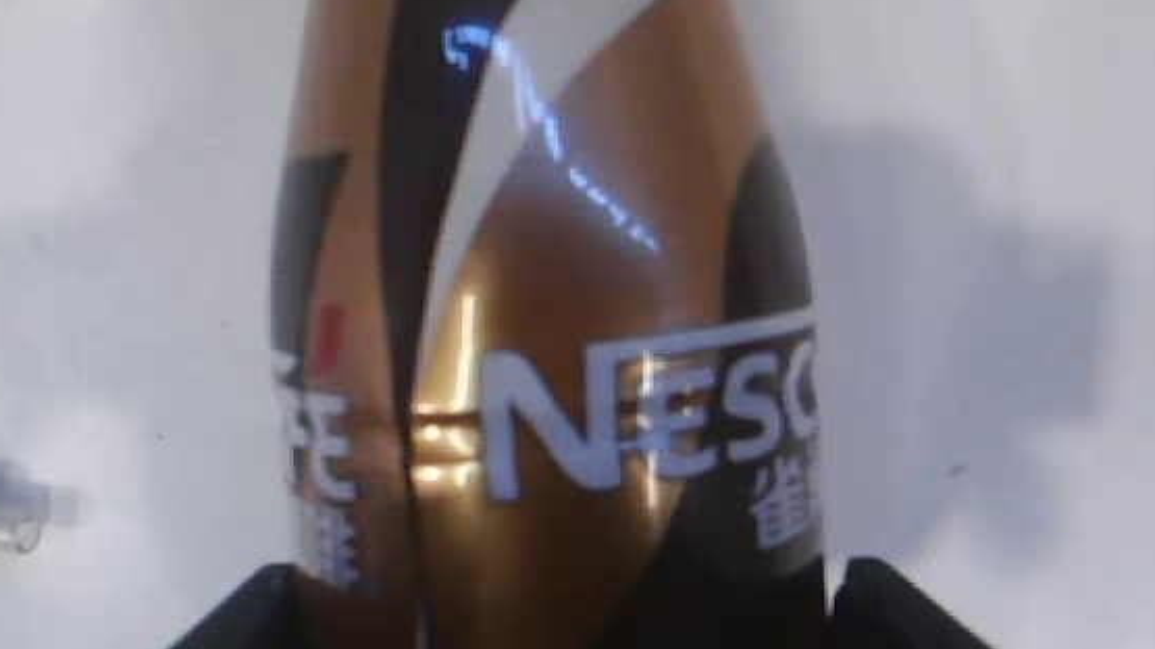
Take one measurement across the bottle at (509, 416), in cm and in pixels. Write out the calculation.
Physical size ≈ 5.1 cm
Edges: (286, 423), (814, 408)
Size in the image = sqrt((814 - 286)^2 + (423 - 408)^2) = 528 px
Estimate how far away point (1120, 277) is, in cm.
13.7
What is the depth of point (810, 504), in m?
0.10
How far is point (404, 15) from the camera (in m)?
0.09
